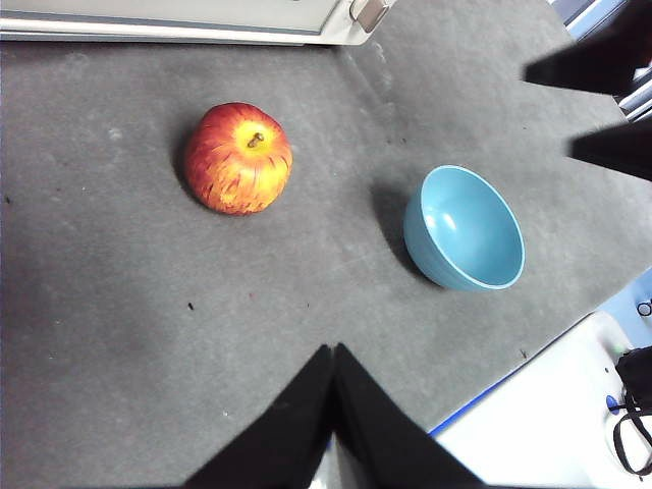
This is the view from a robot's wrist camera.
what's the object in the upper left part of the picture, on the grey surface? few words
a red and yellow apple

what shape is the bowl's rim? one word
Round

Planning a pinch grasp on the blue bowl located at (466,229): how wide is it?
11.6 cm, roughly.

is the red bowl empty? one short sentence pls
The bowl is empty, but it's blue, not red.

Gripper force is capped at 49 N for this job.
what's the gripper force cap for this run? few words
49 N

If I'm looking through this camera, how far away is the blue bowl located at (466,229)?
47.4 cm from the camera.

